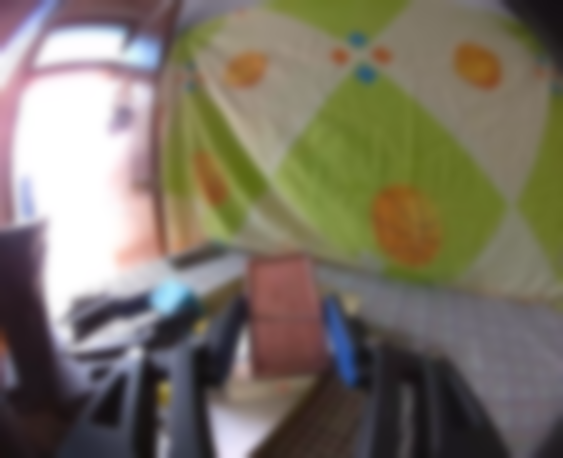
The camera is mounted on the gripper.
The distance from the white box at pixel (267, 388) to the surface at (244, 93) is 581 mm.
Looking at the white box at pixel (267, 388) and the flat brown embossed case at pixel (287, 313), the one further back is the white box.
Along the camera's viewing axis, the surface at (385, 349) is 68 mm out.
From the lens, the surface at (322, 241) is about 491 mm away.
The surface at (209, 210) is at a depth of 599 mm.
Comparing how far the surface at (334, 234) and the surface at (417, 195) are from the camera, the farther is the surface at (334, 234).
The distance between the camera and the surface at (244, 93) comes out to 438 mm.
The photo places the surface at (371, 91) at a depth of 319 mm.
